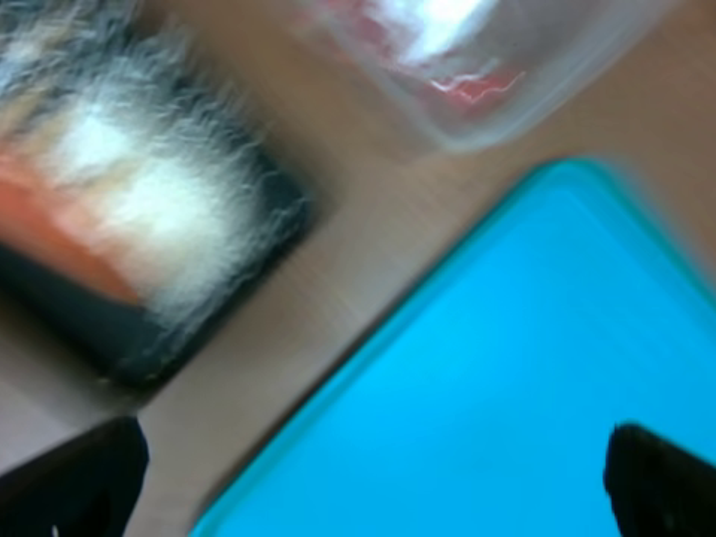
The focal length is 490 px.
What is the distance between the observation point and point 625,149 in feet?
1.174

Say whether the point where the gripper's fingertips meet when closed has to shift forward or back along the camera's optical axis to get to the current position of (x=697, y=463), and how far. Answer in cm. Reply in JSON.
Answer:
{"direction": "back", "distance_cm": 2.3}

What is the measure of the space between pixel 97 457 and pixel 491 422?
314mm

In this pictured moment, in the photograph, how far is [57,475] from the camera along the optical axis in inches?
2.82

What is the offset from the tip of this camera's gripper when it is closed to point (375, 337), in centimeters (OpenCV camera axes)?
(0.9, 1.4, 23.7)

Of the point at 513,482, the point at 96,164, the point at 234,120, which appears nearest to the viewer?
the point at 96,164

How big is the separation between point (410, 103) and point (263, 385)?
0.218 metres

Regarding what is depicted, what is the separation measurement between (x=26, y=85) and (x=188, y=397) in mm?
215

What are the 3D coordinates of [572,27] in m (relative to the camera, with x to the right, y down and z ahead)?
(0.157, -0.177, 0.347)

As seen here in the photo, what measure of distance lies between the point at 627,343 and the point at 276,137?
300 mm

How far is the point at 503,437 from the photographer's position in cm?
35.1

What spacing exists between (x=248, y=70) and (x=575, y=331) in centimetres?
29.6

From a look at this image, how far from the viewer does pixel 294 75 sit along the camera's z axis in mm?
324

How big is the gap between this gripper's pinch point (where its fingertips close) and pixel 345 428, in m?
0.253

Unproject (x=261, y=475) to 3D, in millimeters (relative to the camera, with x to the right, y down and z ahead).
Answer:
(-65, 140, 330)

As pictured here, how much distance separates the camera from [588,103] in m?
0.353

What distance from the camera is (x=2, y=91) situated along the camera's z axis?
29.3 centimetres

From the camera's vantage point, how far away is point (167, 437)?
1.064 feet

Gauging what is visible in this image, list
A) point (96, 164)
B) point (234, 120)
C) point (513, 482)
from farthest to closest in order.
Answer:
point (513, 482)
point (234, 120)
point (96, 164)

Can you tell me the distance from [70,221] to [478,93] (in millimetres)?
279

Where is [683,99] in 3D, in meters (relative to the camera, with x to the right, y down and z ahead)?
(0.254, -0.132, 0.363)

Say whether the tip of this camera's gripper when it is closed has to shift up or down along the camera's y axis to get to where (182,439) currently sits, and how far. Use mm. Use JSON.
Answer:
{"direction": "down", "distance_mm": 80}

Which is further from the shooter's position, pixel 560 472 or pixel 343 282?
pixel 560 472

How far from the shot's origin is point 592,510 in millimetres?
364

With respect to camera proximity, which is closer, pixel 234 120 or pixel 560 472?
pixel 234 120

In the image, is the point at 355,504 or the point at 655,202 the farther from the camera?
the point at 655,202

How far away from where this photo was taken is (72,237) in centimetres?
30.0
